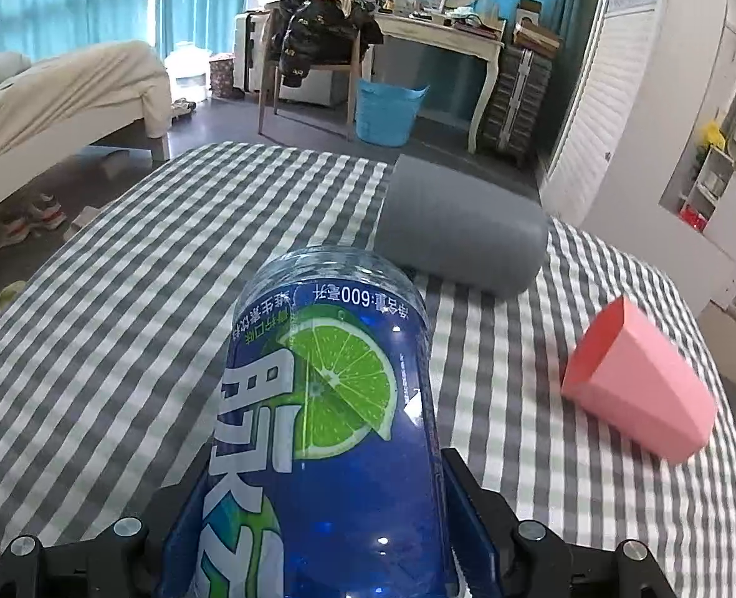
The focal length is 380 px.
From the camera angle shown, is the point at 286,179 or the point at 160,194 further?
the point at 286,179

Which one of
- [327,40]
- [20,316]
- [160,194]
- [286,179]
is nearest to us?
[20,316]

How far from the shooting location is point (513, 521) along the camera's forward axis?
0.237ft

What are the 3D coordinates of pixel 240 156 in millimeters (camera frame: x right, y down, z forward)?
(-123, -147, 355)

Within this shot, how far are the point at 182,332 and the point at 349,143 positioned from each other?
1.859m

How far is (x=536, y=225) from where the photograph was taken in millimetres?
215

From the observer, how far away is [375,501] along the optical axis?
0.070 meters

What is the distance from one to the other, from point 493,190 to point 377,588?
22.0cm

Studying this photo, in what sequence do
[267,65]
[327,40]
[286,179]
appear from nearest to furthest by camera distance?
[286,179] → [327,40] → [267,65]

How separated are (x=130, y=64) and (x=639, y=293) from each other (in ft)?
5.303

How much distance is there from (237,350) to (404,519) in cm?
6.4

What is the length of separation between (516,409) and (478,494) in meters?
0.119

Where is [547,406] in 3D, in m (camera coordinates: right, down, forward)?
(0.103, 0.057, 0.194)

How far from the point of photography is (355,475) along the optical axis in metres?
0.072

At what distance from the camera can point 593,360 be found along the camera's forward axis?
0.178 metres

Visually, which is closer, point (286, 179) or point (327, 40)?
point (286, 179)

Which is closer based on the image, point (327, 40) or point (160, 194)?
point (160, 194)

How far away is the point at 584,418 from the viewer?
0.630 ft

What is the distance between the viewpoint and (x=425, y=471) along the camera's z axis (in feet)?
0.265

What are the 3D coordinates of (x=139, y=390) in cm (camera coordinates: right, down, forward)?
(-10.9, 4.1, 15.6)

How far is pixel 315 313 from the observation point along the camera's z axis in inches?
3.88

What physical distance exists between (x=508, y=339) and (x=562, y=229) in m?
0.195

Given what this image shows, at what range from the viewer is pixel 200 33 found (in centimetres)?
248.9
